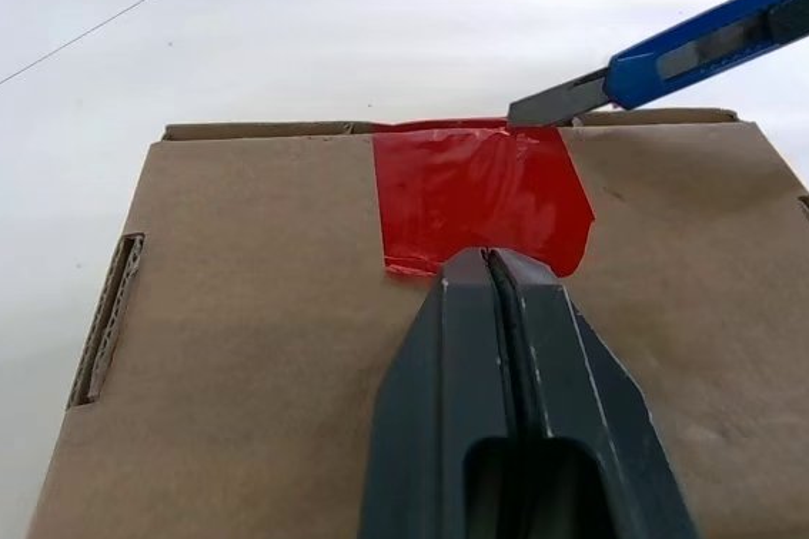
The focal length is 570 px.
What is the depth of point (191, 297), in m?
0.102
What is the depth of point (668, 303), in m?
0.109
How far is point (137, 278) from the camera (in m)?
0.104
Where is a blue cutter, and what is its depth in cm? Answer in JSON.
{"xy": [735, 29], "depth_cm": 13.3}
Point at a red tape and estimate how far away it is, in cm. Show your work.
Location: (478, 200)
Endpoints: (379, 198), (587, 196)
Size in pixels = √((587 - 379)² + (198 - 196)²) = 208 px
Physical size ≈ 4.6 cm
Depth = focal length · physical size / size in pixels = 570 · 4.6 / 208 = 12.6 cm
